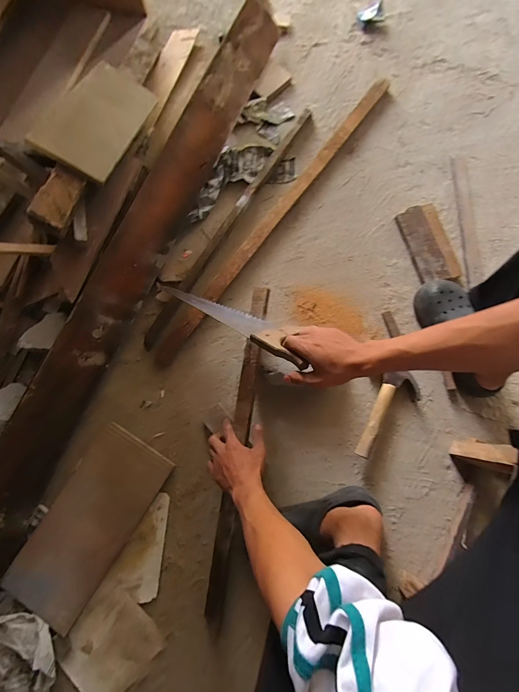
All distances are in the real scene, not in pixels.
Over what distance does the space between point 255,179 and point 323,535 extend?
0.839 metres

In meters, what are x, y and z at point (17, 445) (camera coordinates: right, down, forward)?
(-0.491, 0.201, 0.618)

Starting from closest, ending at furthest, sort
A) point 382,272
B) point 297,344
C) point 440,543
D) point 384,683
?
point 384,683 → point 297,344 → point 440,543 → point 382,272

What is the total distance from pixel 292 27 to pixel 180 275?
845 millimetres

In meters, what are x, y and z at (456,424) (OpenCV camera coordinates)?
(0.436, 0.174, 0.674)

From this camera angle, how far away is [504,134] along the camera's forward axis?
2.721 ft

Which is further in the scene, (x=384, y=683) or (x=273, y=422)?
(x=273, y=422)

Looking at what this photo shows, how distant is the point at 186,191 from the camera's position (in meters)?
0.767

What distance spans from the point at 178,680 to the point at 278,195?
108.1cm

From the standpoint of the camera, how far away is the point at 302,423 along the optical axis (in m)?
0.688

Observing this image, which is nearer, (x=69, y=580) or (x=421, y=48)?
(x=69, y=580)

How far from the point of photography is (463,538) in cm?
59.2

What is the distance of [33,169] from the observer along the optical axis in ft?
2.130

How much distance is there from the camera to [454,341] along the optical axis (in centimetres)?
35.3

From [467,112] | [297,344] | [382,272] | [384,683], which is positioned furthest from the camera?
[467,112]

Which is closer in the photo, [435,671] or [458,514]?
[435,671]

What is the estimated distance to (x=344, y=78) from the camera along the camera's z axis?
0.889 meters

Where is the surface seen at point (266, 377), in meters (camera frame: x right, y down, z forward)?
(0.015, 0.074, 0.702)

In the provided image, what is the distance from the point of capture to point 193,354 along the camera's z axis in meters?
0.731

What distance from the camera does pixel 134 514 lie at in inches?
25.45

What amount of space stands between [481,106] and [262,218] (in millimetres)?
712

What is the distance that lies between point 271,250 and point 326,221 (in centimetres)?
16.5

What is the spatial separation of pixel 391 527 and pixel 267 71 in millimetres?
1208
